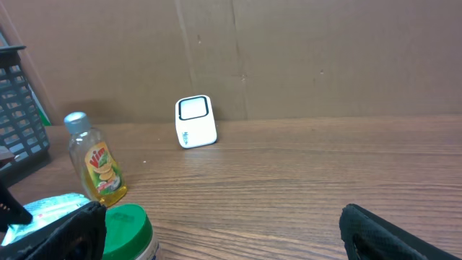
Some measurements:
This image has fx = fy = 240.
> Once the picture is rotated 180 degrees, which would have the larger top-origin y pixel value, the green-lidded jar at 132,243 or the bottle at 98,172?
the bottle
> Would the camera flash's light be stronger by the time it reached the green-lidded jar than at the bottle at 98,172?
yes
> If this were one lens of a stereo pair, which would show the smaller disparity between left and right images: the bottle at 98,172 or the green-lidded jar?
the bottle
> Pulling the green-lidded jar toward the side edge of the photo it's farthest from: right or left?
right
